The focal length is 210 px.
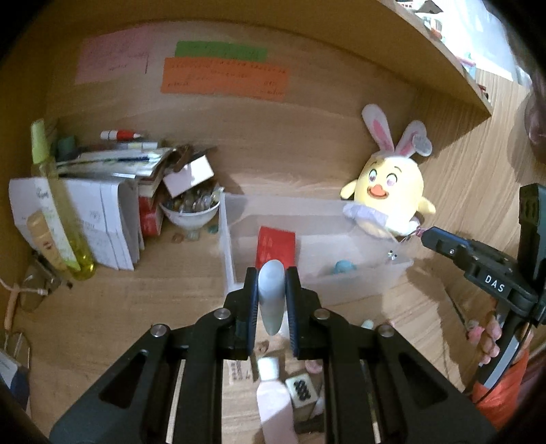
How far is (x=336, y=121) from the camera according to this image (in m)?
0.373

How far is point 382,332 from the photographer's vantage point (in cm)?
6.2

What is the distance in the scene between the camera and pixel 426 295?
29.8cm

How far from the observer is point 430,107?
1.051 feet

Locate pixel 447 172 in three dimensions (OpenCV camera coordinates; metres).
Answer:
(0.363, -0.101, 0.316)

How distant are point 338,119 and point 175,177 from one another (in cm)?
32.0

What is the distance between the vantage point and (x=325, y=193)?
0.475 m

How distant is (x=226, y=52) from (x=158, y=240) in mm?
320

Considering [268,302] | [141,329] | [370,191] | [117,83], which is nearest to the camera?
[268,302]

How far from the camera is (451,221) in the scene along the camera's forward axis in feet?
1.031

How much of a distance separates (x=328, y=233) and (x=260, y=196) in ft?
0.538

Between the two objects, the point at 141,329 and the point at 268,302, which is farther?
the point at 141,329

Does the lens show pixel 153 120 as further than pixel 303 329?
Yes

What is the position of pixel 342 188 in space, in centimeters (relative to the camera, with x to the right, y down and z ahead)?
(16.4, -7.7, 47.5)

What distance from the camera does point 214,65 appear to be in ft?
0.835

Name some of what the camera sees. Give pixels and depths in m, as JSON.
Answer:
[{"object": "pale-green tube", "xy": [271, 297], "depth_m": 0.103}]

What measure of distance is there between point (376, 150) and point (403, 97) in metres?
0.156

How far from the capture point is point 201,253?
300 mm
